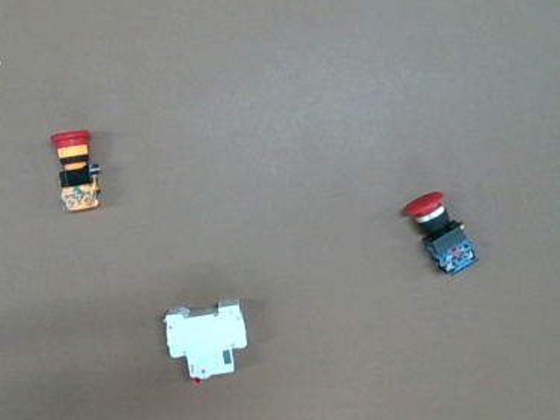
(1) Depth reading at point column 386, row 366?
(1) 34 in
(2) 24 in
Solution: 2
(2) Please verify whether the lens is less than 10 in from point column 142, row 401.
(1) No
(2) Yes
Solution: 1
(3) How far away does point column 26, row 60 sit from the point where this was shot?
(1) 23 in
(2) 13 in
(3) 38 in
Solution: 1
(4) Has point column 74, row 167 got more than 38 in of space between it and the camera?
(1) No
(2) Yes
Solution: 1
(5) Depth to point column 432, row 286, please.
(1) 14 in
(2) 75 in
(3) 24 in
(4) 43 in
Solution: 3
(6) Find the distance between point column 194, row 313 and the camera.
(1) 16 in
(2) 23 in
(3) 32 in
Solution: 2
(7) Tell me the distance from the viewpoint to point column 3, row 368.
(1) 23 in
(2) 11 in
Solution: 1
